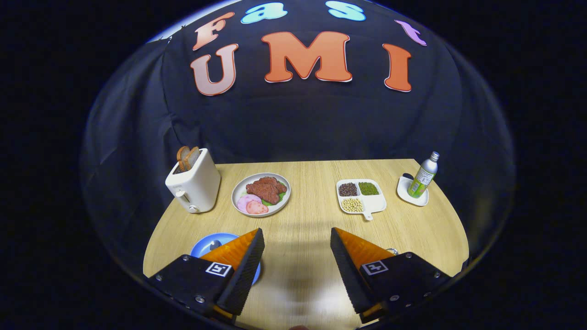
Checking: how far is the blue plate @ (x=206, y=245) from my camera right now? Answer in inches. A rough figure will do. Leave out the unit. 12
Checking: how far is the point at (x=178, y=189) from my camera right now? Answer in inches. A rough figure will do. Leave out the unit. 13
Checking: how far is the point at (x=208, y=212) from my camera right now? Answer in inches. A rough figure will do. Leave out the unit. 17
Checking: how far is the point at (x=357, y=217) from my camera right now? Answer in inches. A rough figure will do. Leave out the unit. 15
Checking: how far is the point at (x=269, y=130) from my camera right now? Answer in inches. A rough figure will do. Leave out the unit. 28
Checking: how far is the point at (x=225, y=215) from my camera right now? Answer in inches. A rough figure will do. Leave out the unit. 17
